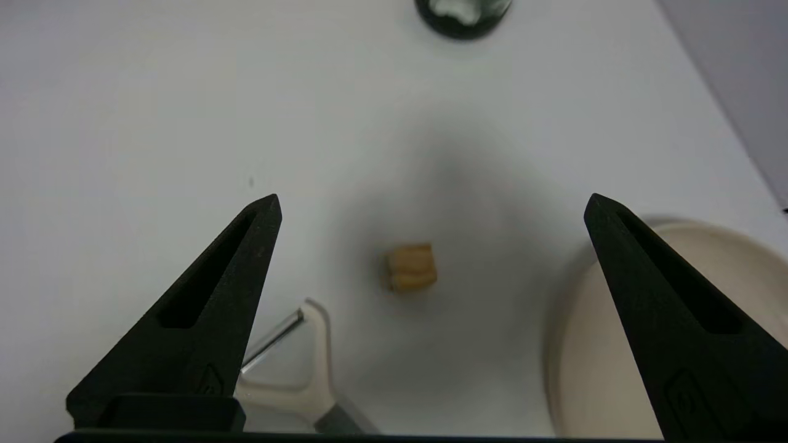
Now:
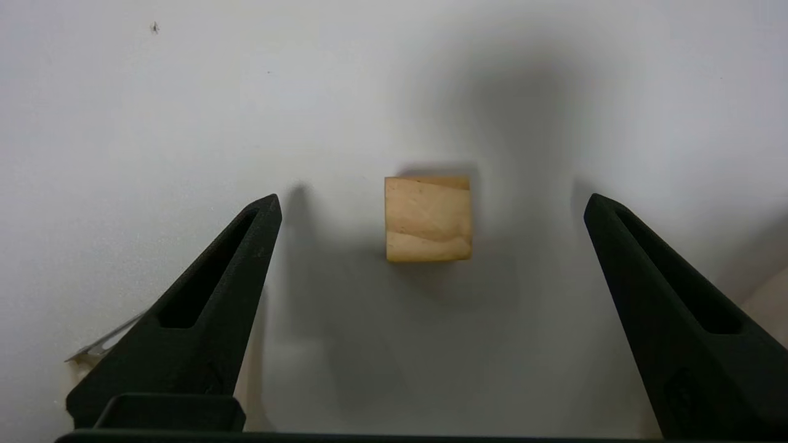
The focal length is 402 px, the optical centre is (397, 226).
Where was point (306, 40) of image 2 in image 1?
[321, 181]
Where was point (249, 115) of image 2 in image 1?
[296, 226]
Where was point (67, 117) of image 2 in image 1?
[196, 239]
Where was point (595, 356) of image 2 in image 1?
[505, 335]
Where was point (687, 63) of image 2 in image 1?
[528, 166]
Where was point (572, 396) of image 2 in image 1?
[497, 359]
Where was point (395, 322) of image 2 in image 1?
[391, 329]
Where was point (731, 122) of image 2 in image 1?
[557, 195]
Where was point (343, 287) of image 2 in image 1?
[360, 313]
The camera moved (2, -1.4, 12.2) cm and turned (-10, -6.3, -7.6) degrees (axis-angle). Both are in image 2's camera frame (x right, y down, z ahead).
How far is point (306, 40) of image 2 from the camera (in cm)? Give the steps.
In image 1: (321, 181)
Lens distortion: small
Corrected for the turn = (321, 181) rotated by (10, 6.3, 7.6) degrees = (375, 102)
Parallax in x = 375 - 306 = 69 px
Pixels from centre = 375 - 397 = -22 px
Depth = (focal length * move right - pixels from centre * move ahead) / parallax = (402 * 2 - (-22) * 12.2) / 69 = (804 - (-268.4)) / 69 = 1072.4 / 69 = 15.5 cm
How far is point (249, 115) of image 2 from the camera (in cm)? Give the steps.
In image 1: (296, 226)
Lens distortion: small
Corrected for the turn = (296, 226) rotated by (10, 6.3, 7.6) degrees = (346, 145)
Parallax in x = 346 - 249 = 97 px
Pixels from centre = 346 - 397 = -51 px
Depth = (focal length * move right - pixels from centre * move ahead) / parallax = (402 * 2 - (-51) * 12.2) / 97 = (804 - (-622.2)) / 97 = 1426.2 / 97 = 14.7 cm
